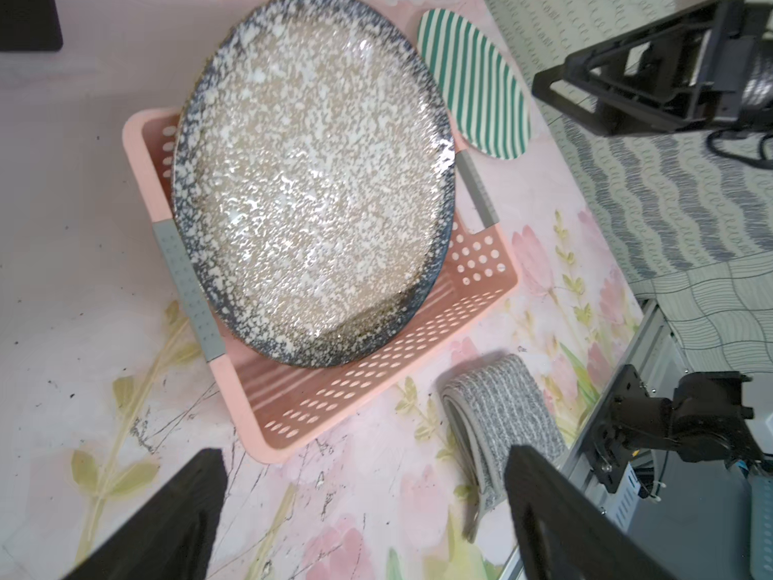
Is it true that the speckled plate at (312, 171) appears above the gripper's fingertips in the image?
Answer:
Yes.
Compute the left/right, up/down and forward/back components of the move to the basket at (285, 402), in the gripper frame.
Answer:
In the end effector's own frame, reaching the basket at (285, 402) takes a move of 64 mm to the left, 126 mm down and 142 mm forward.
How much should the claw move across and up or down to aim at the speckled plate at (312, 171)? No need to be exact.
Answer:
Move 42 mm to the left and 32 mm up to align with the speckled plate.
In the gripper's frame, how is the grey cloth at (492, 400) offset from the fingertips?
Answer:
The TCP reaches the grey cloth at (492, 400) after a tool-frame translation of 131 mm to the right, 181 mm down and 197 mm forward.
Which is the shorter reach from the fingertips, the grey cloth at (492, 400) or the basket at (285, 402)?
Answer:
Closest is the basket.
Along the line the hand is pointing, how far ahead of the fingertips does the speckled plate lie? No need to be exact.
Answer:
Roughly 215 mm.
